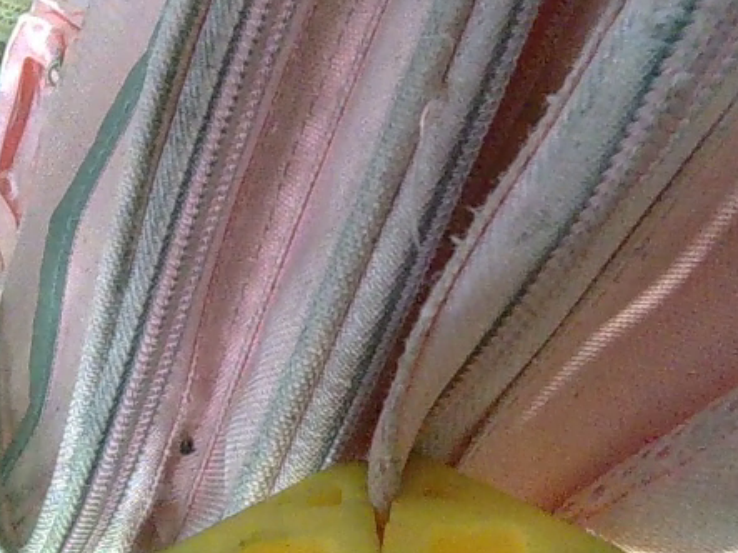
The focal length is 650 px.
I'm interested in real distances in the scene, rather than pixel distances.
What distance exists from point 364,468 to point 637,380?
3.9 centimetres

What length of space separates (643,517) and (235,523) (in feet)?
0.185

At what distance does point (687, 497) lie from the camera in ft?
0.288

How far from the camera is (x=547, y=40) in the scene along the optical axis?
0.274 ft

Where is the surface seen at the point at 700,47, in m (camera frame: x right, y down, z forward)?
(0.036, -0.025, 0.068)

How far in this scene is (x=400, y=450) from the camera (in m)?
0.083

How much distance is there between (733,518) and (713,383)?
0.017 metres

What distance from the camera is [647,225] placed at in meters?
0.080

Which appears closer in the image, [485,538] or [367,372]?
[485,538]

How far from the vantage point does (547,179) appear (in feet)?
0.254

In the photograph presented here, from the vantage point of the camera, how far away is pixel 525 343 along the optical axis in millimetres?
86

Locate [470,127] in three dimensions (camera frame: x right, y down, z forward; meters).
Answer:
(0.013, -0.019, 0.082)

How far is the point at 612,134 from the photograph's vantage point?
7.3cm

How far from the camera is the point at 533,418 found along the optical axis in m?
0.093

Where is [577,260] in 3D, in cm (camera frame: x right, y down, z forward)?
(2.6, -0.2, 8.1)

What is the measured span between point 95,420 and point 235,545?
50 millimetres

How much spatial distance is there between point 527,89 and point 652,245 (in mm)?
26

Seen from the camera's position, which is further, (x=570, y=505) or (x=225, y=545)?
(x=570, y=505)

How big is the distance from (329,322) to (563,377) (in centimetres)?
3.3

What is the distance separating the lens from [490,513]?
0.245 ft

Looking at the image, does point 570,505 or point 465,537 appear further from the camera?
point 570,505
